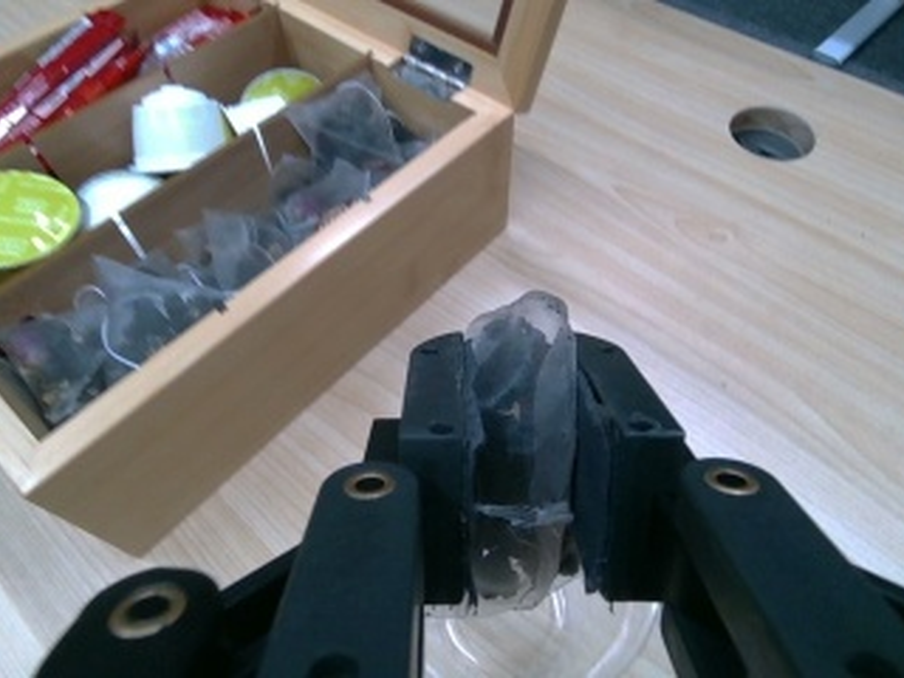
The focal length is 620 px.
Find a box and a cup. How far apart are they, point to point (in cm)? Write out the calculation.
Box: pixel (122, 470), depth ~ 20.3 cm
Cup: pixel (179, 131), depth ~ 27.4 cm
Difference across the image ~ 13.7 cm
Depth difference = 27.4 - 20.3 = 7.1 cm
Straight-line distance = sqrt(difference across the image**2 + depth difference**2) = sqrt(13.7**2 + 7.1**2) = 15.4 cm
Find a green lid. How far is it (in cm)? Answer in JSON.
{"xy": [1, 218], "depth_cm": 24.3}
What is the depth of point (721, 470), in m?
0.07
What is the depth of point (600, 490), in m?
0.08
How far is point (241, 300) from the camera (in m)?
0.21
